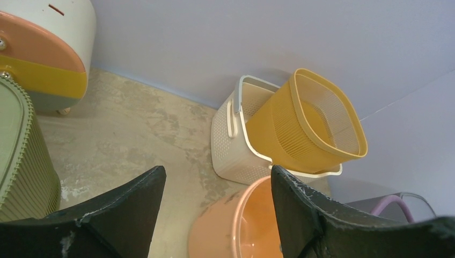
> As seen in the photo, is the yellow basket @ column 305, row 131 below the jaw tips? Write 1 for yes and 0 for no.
0
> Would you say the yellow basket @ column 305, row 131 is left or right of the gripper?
right
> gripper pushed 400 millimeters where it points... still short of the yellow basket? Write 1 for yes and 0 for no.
0
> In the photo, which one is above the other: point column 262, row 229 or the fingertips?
the fingertips
